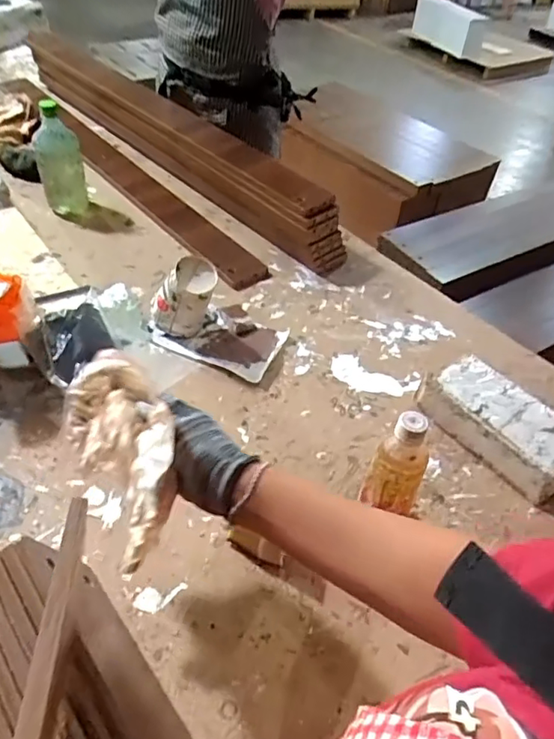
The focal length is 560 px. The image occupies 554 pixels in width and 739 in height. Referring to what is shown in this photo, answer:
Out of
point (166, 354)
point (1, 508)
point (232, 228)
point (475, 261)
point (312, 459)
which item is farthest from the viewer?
point (475, 261)

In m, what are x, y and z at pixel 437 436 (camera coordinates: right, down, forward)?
(0.229, 0.096, 0.802)

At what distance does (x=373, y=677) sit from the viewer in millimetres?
547

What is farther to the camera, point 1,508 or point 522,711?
point 1,508

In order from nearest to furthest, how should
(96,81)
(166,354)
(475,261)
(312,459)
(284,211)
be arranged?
(312,459) → (166,354) → (284,211) → (96,81) → (475,261)

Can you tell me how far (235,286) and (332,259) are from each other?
19.5 cm

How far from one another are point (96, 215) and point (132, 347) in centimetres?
41.8

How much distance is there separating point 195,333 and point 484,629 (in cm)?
74.3

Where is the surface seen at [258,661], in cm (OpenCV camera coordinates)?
(-1.8, 28.8, 55.4)

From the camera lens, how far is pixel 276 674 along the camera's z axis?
0.54 metres

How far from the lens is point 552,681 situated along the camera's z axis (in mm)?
198

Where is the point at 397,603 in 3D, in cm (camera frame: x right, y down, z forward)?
(9.0, 17.5, 42.1)

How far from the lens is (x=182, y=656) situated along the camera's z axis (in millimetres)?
549

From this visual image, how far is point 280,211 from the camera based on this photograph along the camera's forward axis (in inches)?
39.45

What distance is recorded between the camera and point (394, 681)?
545 millimetres

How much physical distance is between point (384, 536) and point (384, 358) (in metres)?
0.51

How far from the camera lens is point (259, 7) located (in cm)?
122.9

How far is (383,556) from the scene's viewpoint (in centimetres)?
42.5

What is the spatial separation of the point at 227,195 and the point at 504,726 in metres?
1.10

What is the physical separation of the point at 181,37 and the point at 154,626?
1268 mm

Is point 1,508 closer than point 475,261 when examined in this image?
Yes

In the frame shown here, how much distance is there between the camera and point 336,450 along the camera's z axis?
2.510 feet
